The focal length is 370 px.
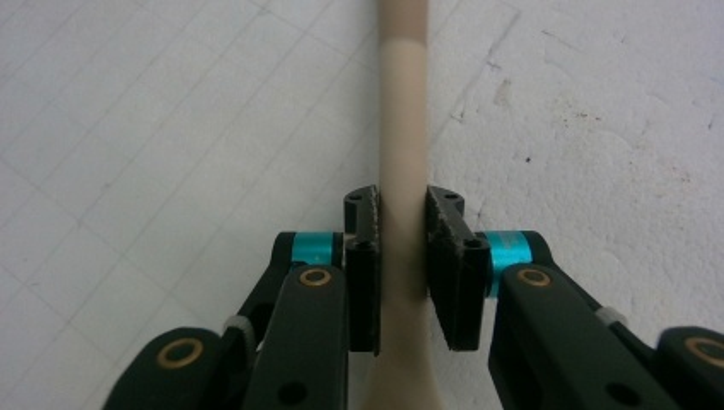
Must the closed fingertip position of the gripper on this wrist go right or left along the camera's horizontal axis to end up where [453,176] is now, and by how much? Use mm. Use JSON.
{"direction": "right", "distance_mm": 20}

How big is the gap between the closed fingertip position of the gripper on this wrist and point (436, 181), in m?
0.02

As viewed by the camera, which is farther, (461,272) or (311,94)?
(311,94)

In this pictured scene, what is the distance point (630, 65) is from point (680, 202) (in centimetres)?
4.7

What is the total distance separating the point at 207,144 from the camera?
12.2 cm

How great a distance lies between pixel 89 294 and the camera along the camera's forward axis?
0.366 feet

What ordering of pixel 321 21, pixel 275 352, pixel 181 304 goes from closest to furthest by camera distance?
pixel 275 352 < pixel 181 304 < pixel 321 21

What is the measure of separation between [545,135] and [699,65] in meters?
0.06

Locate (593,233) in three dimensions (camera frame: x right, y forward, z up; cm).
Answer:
(6.9, 10.9, -0.9)

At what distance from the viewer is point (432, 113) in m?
0.12

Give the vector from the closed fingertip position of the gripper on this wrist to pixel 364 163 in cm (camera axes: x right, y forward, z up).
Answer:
(-0.8, 0.5, 2.0)

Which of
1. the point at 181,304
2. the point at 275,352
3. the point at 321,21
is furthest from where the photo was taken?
the point at 321,21

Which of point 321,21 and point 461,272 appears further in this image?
point 321,21

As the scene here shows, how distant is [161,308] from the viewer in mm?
109

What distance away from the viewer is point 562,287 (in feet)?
0.21

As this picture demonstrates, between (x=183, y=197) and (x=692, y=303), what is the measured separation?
153 mm

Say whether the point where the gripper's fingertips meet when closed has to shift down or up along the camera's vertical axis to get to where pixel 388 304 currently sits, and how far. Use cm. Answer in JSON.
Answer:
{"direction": "down", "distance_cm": 1.7}

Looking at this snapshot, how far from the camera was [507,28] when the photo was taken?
0.13m

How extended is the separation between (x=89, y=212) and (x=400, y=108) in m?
0.10

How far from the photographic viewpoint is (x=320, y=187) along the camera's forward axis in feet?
0.38

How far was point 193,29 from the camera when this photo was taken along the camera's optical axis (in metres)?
0.13

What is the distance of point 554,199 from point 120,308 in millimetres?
135

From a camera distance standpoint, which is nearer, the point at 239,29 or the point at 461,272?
the point at 461,272

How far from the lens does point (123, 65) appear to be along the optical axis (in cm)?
13.0

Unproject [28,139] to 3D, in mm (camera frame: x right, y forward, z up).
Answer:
(-113, 125, 22)

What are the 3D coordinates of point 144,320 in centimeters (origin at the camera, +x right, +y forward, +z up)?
(-6.4, 10.9, -3.4)

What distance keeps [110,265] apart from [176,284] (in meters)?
0.02
